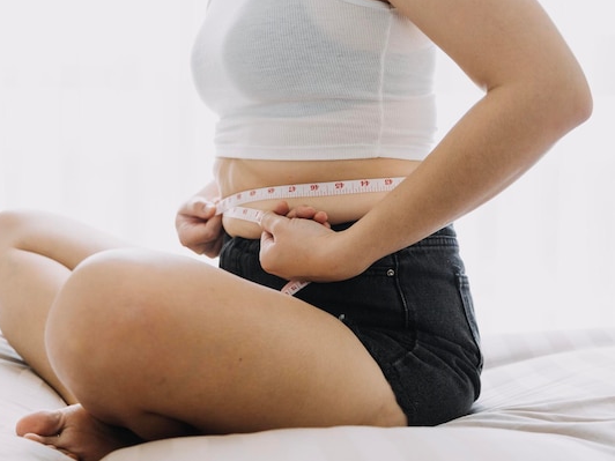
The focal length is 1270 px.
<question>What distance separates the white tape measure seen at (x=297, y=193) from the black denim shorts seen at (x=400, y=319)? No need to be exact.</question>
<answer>16 cm</answer>
